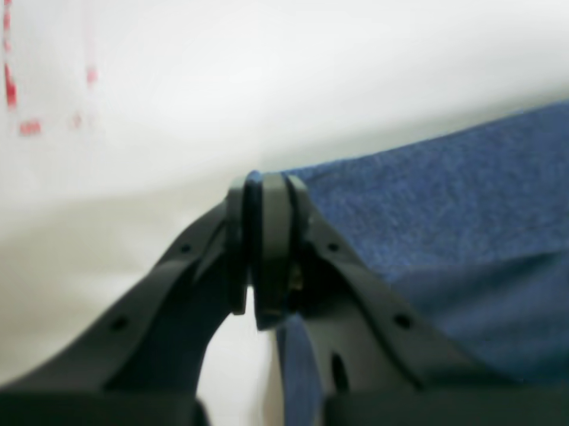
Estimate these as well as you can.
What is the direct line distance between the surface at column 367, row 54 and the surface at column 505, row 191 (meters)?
That's roughly 0.124 m.
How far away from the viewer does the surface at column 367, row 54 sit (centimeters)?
The surface at column 367, row 54 sits about 21.7 cm away.
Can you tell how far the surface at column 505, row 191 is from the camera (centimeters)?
21.0 cm, roughly.
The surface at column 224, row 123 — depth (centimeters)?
Roughly 22.8 cm.
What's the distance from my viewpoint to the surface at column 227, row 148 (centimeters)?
Looks like 22.6 cm.
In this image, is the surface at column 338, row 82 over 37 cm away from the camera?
No.
